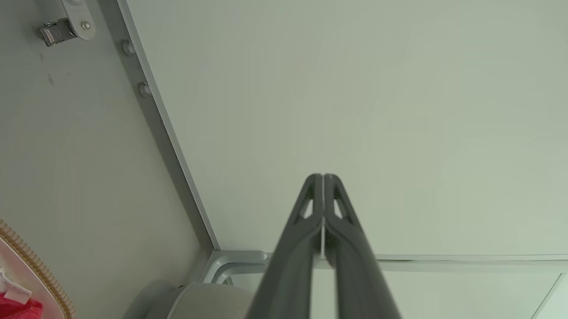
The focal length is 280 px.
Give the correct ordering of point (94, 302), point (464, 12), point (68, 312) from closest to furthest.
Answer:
1. point (68, 312)
2. point (464, 12)
3. point (94, 302)

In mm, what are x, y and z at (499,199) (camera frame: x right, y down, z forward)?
(546, 101, 644)

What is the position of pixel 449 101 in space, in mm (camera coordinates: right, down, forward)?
(350, -123, 556)

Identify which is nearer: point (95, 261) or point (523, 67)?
point (523, 67)

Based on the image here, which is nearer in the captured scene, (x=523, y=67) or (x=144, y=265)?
(x=523, y=67)

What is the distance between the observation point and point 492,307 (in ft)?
2.735

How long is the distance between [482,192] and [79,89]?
0.923m

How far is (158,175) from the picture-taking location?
2.593 feet

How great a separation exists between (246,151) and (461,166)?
531mm

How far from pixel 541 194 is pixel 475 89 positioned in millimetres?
343

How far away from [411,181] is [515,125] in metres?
0.255

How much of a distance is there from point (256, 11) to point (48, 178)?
0.479 m

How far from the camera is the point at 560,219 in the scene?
634mm

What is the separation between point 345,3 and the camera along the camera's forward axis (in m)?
0.513

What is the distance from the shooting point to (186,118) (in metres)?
0.704

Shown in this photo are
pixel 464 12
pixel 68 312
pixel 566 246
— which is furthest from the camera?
pixel 566 246

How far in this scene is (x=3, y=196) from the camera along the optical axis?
44.1 cm

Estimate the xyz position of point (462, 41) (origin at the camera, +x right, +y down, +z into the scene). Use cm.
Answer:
(33.5, -22.5, 49.2)

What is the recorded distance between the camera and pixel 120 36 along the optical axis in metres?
0.672

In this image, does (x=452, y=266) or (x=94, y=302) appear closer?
(x=94, y=302)

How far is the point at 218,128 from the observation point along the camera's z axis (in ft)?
2.306

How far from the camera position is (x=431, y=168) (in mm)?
647

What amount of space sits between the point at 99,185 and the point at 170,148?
0.257 metres
